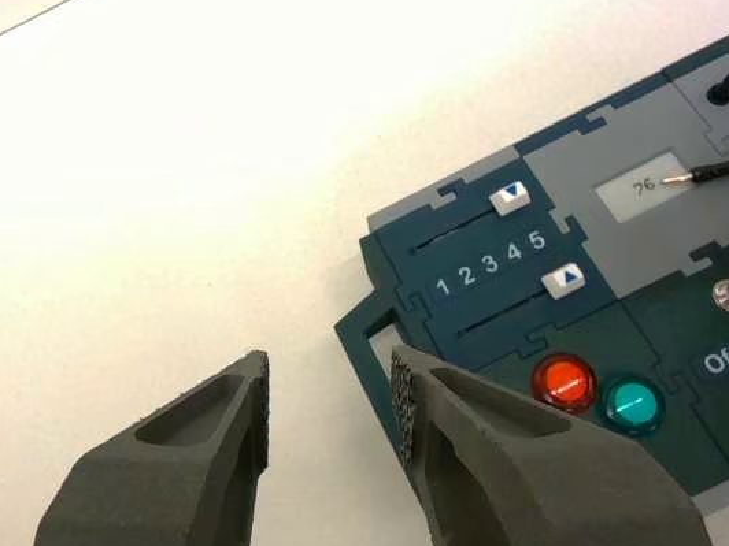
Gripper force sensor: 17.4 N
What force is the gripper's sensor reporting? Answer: 17.4 N
Tell me how much more distant the table at pixel (125, 282) is than the point at (666, 314). A rough figure will do. Answer: about 123mm
please estimate depth for the point at (599, 515)
A rough figure will do. Answer: about 73mm
camera to the point at (618, 407) distance pls
A rough figure will do. Answer: about 317mm
Which is the more distant of the point at (299, 528) and the point at (668, 3)? Answer: the point at (668, 3)
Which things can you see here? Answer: Gripper fingers, a panel, sliders, buttons, a small display, a probe tip, a pale surface
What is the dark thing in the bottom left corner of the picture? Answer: It is one of the gripper's fingers.
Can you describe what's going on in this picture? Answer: A robot gripper with two dark fingers is reaching over a pale surface, next to a dark green, blue and grey panel. The panel has sliders, coloured buttons and a small display, and it sits at an angle on the right side of the view.
